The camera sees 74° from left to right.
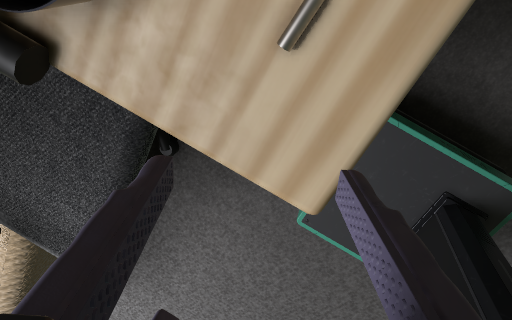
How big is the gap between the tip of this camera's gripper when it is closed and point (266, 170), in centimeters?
22.7

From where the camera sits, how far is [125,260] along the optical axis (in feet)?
0.341

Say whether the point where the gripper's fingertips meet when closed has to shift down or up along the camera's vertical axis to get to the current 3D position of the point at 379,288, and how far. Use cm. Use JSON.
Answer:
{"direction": "down", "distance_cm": 3.2}

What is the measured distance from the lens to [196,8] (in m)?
0.346

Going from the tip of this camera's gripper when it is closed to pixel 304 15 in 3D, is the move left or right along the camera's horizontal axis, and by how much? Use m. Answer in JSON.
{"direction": "right", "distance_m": 0.044}

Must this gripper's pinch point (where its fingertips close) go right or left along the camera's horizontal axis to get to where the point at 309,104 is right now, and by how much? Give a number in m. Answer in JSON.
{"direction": "right", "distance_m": 0.056}

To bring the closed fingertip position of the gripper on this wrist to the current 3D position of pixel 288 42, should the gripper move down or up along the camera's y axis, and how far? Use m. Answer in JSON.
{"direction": "up", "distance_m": 0.121}

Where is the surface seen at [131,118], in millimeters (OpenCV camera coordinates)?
(-221, -74, 602)

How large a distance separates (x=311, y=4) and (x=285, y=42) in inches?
1.56

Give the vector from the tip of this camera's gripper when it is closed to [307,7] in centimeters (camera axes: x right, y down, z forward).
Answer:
(4.7, -14.7, 13.9)

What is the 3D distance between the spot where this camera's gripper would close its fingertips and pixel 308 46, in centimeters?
21.1

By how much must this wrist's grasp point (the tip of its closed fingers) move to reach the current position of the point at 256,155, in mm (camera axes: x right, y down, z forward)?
(0, -14, 223)

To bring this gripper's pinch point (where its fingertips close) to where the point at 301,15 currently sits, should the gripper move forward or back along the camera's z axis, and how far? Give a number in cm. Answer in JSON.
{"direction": "forward", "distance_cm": 14.3}

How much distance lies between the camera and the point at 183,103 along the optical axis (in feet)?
1.276

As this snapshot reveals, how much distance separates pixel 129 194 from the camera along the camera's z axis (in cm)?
12.4

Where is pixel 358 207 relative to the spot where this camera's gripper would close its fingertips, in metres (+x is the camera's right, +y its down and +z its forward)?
(0.041, 0.010, -0.032)

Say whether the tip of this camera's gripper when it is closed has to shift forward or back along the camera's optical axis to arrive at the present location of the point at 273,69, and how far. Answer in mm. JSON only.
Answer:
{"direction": "forward", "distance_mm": 182}

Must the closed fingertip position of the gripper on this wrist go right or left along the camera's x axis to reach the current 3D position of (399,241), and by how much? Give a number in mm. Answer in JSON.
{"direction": "right", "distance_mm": 47}
